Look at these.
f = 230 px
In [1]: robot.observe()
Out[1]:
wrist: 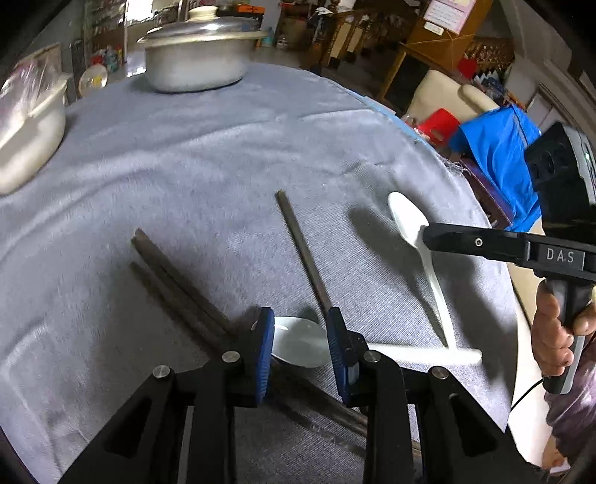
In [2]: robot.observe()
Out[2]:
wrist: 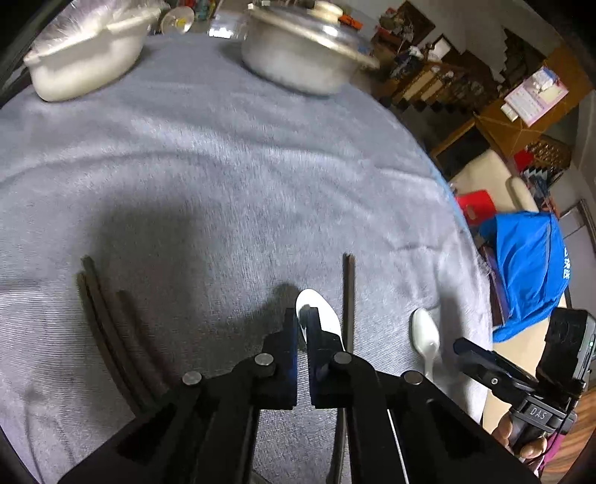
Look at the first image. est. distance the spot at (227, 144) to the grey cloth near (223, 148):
0.008 metres
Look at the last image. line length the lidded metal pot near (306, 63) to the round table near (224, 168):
0.198 metres
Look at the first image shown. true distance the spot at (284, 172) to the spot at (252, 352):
0.163 metres
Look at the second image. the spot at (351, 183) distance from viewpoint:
0.220 metres
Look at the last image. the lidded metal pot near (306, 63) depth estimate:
0.215 metres
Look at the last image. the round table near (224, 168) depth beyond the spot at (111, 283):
0.063 metres
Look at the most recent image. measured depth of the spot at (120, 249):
0.104 metres
